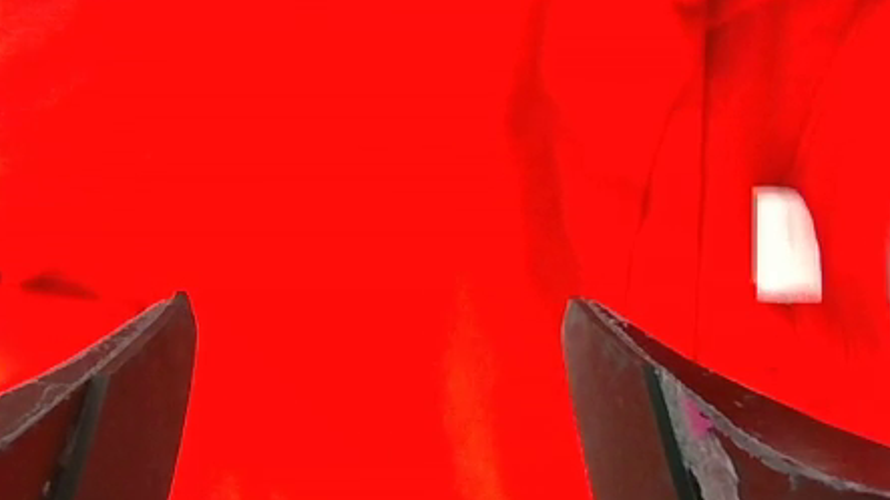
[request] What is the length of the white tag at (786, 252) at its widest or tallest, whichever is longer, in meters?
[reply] 0.029 m.
